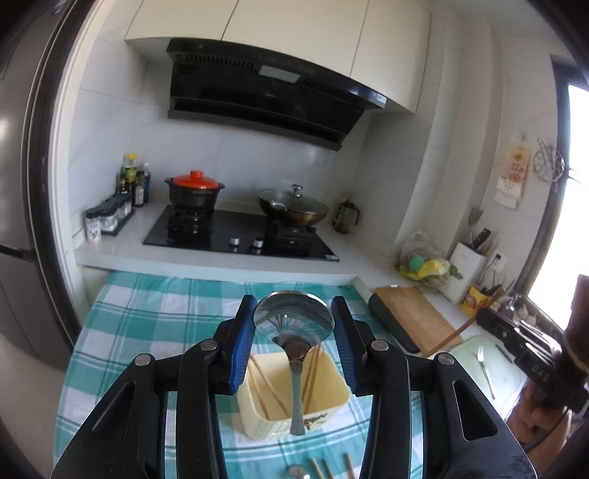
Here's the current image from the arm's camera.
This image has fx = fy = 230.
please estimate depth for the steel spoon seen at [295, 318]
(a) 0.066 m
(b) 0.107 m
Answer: (b) 0.107 m
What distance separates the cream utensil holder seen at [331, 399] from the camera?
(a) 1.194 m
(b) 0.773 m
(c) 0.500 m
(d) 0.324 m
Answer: (d) 0.324 m
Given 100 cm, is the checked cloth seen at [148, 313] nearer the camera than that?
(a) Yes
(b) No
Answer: (a) Yes
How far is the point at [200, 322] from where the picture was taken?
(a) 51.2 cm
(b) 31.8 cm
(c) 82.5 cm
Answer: (a) 51.2 cm
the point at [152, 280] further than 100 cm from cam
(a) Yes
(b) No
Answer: (b) No
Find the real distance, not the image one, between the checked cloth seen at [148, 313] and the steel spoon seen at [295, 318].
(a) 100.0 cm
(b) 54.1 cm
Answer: (b) 54.1 cm
